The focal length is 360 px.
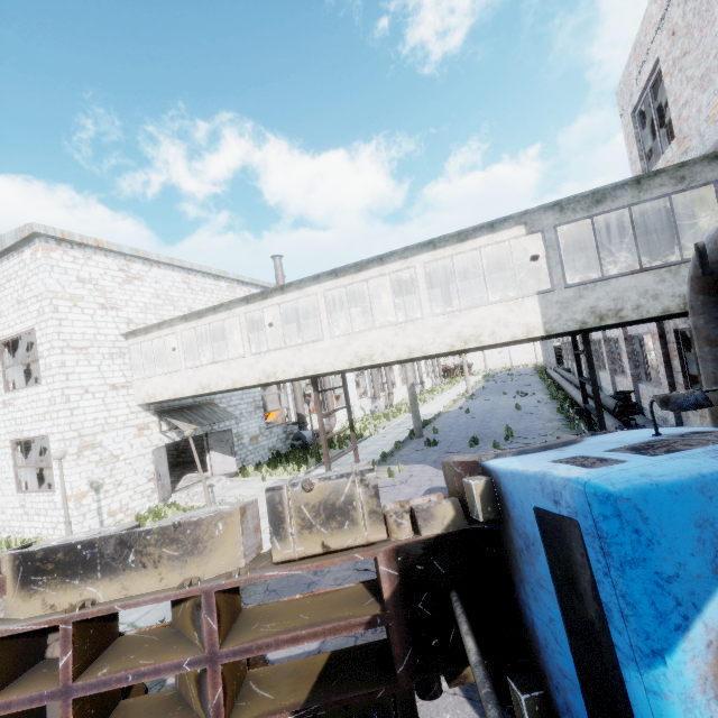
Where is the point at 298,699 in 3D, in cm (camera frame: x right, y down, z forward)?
(-65, 369, 389)

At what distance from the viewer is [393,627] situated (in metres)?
3.96

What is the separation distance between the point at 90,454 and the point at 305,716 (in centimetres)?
1319

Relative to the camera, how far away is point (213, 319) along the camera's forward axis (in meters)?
13.1

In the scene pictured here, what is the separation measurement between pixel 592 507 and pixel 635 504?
0.83ft

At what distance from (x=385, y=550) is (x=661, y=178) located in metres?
9.32

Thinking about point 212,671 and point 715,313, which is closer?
point 212,671

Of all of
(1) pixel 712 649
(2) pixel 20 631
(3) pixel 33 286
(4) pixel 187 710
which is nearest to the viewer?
(1) pixel 712 649

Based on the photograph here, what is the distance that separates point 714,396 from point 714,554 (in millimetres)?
3459

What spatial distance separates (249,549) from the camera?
463cm

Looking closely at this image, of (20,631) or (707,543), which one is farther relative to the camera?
(20,631)

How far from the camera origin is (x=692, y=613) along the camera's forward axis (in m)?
2.26

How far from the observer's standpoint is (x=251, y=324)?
1680 centimetres

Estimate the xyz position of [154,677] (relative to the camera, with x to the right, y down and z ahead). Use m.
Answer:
(-2.12, 3.30, 3.72)

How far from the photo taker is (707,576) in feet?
7.55

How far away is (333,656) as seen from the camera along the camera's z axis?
14.9ft

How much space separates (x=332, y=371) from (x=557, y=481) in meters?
9.27

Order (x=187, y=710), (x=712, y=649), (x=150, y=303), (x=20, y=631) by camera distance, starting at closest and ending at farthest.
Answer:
(x=712, y=649), (x=20, y=631), (x=187, y=710), (x=150, y=303)

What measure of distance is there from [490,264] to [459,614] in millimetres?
11109

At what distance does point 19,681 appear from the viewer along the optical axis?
3.91m

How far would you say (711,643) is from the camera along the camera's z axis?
7.30ft

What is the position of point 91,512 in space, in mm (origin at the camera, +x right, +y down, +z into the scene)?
(-9654, 5525, 12953)

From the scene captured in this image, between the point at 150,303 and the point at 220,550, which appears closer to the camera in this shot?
the point at 220,550
